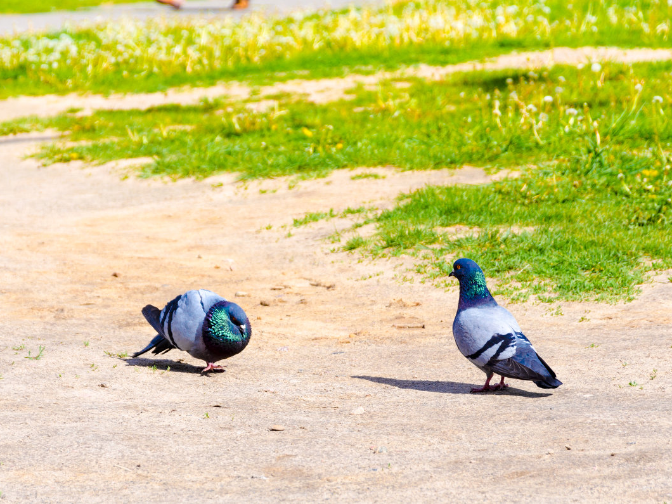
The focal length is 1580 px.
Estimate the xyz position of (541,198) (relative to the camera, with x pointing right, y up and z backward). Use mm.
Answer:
(2186, 574, -16799)

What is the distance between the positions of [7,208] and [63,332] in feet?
26.7

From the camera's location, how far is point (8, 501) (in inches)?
249

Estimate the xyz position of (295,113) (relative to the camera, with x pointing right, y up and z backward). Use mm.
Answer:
(-645, 2216, -25302)

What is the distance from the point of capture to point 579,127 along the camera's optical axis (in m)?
20.4

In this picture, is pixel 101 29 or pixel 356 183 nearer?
pixel 356 183

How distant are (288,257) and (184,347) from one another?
5.91m

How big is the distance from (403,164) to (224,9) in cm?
3333

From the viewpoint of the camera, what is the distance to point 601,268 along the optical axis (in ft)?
44.6

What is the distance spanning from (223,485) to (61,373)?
317cm

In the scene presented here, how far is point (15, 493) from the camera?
6.47 meters

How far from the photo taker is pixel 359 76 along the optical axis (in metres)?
29.8

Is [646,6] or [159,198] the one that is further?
[646,6]

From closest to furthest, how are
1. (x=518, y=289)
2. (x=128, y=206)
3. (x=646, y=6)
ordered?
(x=518, y=289) < (x=128, y=206) < (x=646, y=6)

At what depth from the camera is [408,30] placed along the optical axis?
111ft

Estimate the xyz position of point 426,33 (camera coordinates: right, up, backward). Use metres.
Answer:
(1.94, 4.68, -33.83)

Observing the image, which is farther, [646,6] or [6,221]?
[646,6]

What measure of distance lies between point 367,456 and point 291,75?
927 inches

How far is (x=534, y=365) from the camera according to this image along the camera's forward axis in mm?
8532

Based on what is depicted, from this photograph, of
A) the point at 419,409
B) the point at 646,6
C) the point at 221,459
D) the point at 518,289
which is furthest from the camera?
the point at 646,6

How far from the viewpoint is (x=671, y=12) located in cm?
3255

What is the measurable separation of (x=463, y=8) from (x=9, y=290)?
2507cm

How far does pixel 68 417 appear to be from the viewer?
820 centimetres
